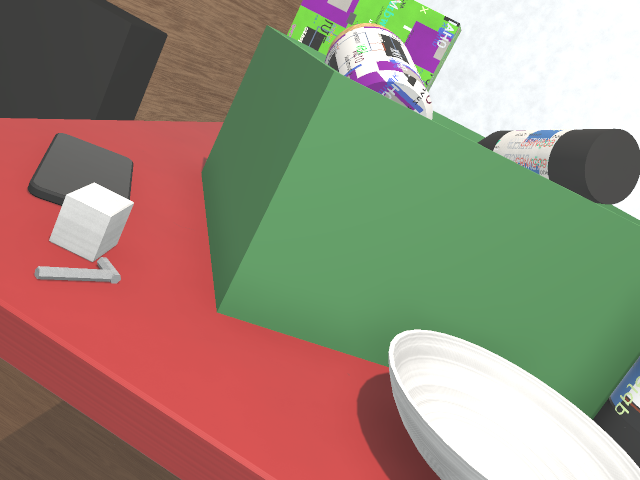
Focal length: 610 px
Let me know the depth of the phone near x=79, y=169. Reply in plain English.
The estimated depth of the phone near x=79, y=169 from the camera is 487mm.
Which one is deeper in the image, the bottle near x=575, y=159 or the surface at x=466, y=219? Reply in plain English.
From the camera's viewpoint, the farther of the surface at x=466, y=219 and the bottle near x=575, y=159 is the bottle near x=575, y=159.
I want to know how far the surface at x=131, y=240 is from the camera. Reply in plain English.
Measured from the camera, the surface at x=131, y=240 is 436mm away.
